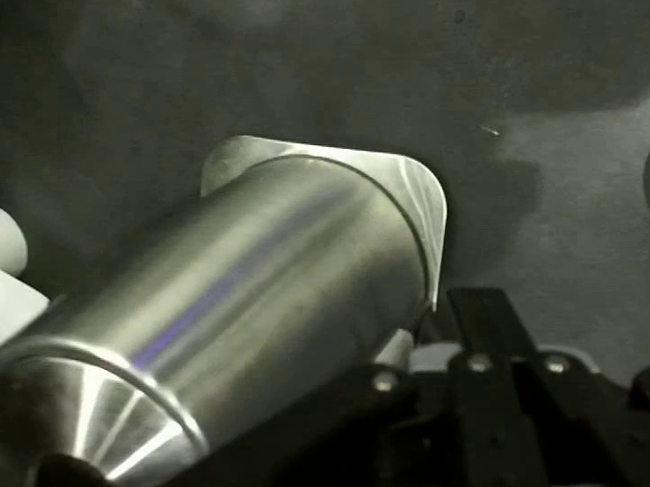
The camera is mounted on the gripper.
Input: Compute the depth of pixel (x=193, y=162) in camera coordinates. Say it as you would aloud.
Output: forty-five centimetres
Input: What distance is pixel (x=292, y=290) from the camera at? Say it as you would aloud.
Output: twenty-nine centimetres
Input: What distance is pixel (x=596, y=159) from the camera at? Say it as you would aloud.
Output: thirty-six centimetres
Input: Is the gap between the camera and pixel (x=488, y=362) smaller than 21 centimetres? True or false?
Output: true
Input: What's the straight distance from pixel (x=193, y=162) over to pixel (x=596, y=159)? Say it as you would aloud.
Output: twenty-six centimetres
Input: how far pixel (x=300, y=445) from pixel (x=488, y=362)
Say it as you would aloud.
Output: four centimetres
